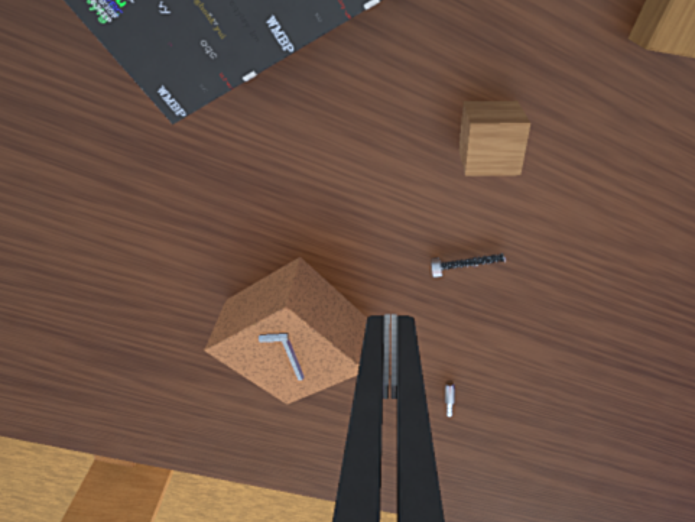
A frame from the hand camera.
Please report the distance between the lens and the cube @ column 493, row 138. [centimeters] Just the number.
23.1

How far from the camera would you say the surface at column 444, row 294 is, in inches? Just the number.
14.3

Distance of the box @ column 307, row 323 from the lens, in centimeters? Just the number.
32.0

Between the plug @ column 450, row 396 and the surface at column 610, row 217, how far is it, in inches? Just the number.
9.6

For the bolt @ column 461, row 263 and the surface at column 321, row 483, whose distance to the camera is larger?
surface at column 321, row 483

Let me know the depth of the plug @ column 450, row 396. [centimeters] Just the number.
44.5

